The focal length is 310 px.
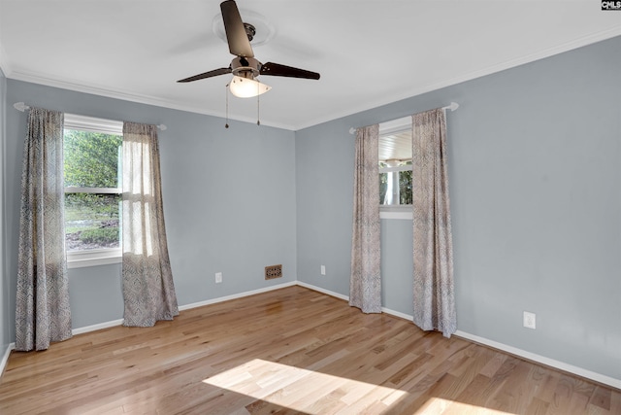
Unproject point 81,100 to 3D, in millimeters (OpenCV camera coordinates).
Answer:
(-2318, -1078, 3123)

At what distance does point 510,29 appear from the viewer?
7.13 ft

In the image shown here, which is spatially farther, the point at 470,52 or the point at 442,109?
the point at 442,109

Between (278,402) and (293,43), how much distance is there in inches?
100

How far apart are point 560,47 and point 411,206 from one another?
1.81 m

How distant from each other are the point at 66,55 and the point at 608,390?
4748 mm

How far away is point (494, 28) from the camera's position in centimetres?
216

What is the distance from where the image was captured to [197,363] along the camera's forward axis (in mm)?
2566

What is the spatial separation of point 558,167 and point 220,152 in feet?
11.8

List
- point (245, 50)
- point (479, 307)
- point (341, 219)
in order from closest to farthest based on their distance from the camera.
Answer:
point (245, 50), point (479, 307), point (341, 219)

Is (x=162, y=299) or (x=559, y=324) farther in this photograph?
(x=162, y=299)

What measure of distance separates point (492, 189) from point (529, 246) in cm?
56

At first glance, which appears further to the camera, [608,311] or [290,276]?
[290,276]

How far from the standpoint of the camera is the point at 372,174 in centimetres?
369

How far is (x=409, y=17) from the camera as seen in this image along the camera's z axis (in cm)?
203

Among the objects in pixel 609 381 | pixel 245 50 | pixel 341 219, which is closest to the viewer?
pixel 245 50

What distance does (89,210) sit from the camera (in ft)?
10.7

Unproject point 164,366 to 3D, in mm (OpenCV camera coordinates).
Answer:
(-1185, 1292, 2510)

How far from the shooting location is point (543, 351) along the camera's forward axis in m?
2.49

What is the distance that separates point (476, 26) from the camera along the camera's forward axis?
2139 millimetres

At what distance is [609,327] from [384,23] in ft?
8.70

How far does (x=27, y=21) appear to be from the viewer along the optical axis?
2025mm

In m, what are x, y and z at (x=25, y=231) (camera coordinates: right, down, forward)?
(-2.54, 0.22, 2.75)
